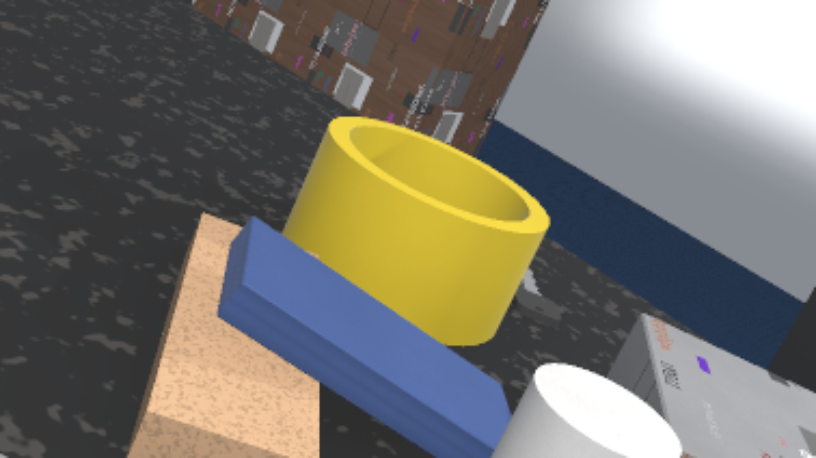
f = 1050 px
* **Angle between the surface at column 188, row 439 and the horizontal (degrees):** 90°
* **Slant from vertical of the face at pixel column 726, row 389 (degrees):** 90°
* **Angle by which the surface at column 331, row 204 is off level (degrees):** 90°
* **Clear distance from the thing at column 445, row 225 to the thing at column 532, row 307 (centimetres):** 1.4cm
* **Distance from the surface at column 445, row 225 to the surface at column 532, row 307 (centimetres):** 9.8cm
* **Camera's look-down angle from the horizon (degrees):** 18°
